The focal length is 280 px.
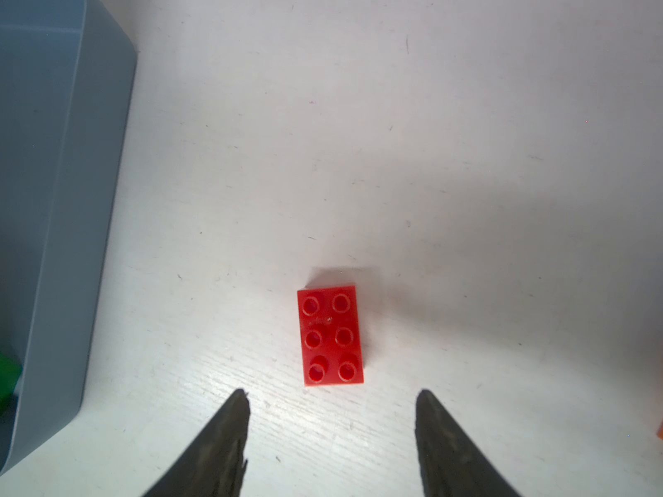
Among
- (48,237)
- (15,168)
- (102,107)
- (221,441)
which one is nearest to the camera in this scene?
(221,441)

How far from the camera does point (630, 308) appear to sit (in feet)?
0.49

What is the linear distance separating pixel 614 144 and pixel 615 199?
0.093 ft

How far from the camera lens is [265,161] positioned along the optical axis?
0.17m

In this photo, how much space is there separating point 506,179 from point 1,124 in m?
0.34

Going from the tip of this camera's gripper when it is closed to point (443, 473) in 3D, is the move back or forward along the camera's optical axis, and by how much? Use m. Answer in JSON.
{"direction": "back", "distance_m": 0.021}

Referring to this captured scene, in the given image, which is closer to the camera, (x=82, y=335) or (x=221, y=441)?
(x=221, y=441)

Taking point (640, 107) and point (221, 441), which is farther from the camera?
point (640, 107)

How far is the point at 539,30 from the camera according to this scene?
161 mm

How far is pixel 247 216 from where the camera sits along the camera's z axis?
173 millimetres

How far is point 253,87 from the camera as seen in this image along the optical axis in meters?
0.18

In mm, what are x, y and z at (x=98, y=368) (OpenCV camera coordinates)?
(-153, 73, 180)

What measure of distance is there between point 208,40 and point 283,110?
0.07m

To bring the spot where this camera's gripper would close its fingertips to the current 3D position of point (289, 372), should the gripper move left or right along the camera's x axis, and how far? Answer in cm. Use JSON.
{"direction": "left", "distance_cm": 2.4}

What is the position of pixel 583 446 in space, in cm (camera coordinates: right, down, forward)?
(13.4, 9.8, 15.1)

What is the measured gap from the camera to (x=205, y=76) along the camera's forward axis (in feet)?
0.59

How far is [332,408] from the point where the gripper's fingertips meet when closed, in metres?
0.08

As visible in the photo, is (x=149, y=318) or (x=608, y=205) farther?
(x=149, y=318)

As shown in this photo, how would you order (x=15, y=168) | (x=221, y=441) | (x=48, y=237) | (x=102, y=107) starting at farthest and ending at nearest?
1. (x=15, y=168)
2. (x=102, y=107)
3. (x=48, y=237)
4. (x=221, y=441)

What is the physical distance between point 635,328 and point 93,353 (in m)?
0.32

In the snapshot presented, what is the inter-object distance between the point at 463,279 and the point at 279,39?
178mm

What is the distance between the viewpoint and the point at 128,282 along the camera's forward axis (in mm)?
180

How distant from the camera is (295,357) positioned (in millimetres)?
167

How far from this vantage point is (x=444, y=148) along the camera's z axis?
6.43 inches

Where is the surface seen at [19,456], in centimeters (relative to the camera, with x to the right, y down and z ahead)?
(-16.8, 10.4, 14.7)

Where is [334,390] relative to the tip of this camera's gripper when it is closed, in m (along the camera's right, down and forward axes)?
(0.002, 0.028, 0.069)

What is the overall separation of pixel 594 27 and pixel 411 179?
128 mm
